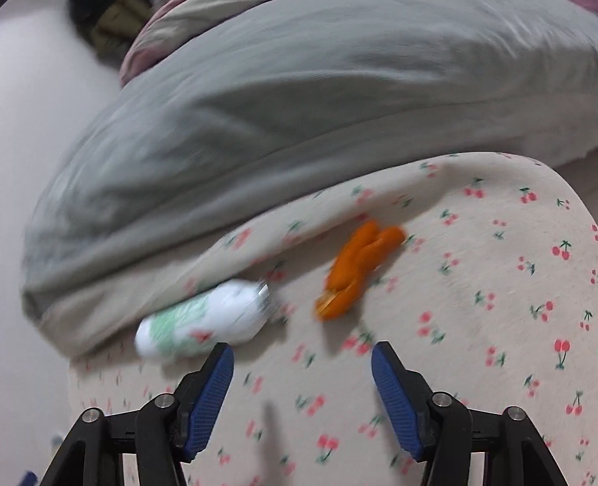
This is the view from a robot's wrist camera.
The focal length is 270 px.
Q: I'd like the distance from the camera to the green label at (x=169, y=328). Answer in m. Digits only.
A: 0.150
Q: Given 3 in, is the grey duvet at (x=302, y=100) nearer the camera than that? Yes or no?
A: no
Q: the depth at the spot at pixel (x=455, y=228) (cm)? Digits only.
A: 14.6
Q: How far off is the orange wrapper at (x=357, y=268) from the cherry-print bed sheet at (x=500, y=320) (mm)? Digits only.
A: 87
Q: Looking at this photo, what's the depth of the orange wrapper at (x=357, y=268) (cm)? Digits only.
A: 14.3
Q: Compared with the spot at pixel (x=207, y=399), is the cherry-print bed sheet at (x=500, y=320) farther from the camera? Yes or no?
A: yes
